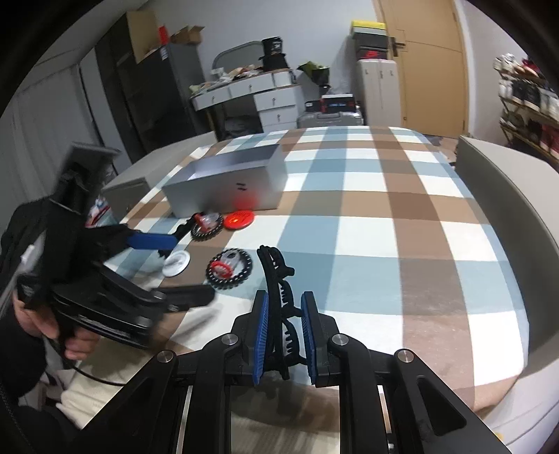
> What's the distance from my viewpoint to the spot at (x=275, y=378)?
The depth is 5.1 inches.
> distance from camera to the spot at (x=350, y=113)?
Close to 48.1 inches.
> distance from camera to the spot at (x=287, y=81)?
Its depth is about 54.5 inches.
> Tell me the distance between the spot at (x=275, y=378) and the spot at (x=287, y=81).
approx 73.7 inches
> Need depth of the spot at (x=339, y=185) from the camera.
I'd say 12.0 inches.
